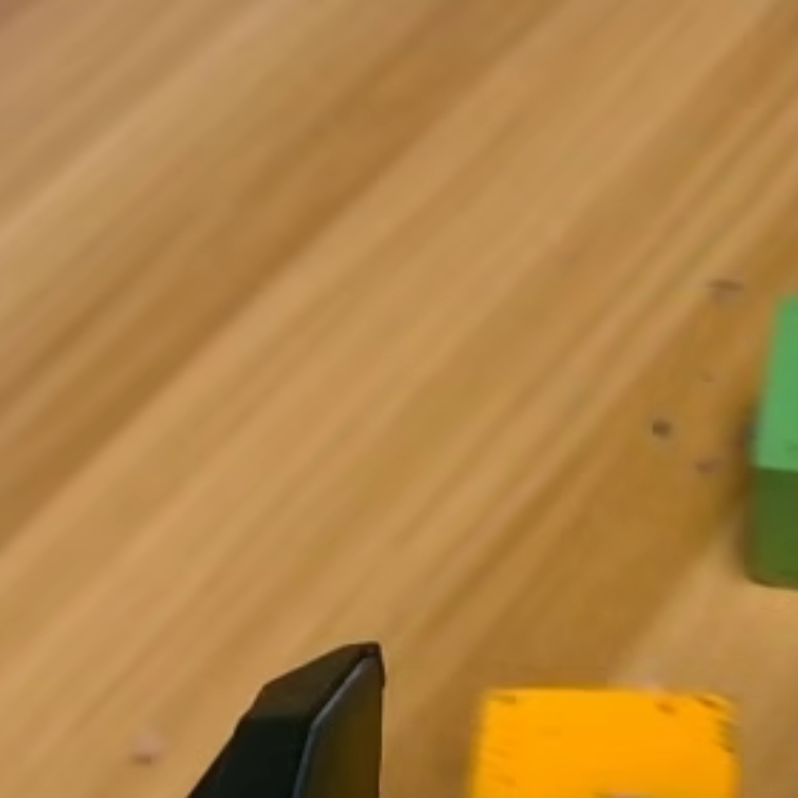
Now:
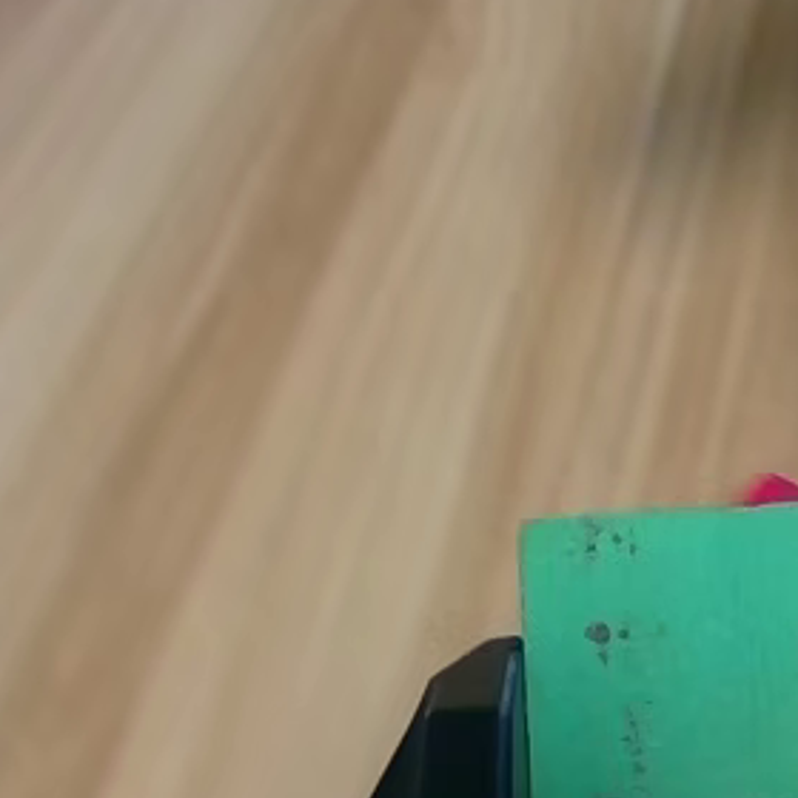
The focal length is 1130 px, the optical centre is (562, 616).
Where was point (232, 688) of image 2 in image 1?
[506, 134]
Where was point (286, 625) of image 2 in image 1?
[564, 103]
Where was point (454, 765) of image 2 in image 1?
on the gripper
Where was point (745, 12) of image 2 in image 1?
out of view
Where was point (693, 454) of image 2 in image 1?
out of view
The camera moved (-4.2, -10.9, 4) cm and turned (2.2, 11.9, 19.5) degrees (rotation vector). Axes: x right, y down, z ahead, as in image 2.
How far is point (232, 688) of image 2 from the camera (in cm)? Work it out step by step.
Same point in image 1: (506, 134)
Lens distortion: small
Without the rotation = (506, 134) rotated by (-2.2, -11.9, -19.5) degrees = (114, 250)
Shift in y = 250 - 688 = -438 px
Pixels from centre = 250 - 616 = -366 px
Depth = (focal length * move down - pixels from centre * move ahead) / shift = (1130 * (-10.9) - (-366) * 4) / (-438) = (-12317 - (-1464)) / (-438) = -10853 / (-438) = 24.8 cm
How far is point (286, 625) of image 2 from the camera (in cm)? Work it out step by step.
Same point in image 1: (564, 103)
Lens distortion: small
Without the rotation = (564, 103) rotated by (-2.2, -11.9, -19.5) degrees = (162, 205)
Shift in y = 205 - 625 = -420 px
Pixels from centre = 205 - 616 = -411 px
Depth = (focal length * move down - pixels from centre * move ahead) / shift = (1130 * (-10.9) - (-411) * 4) / (-420) = (-12317 - (-1644)) / (-420) = -10673 / (-420) = 25.4 cm
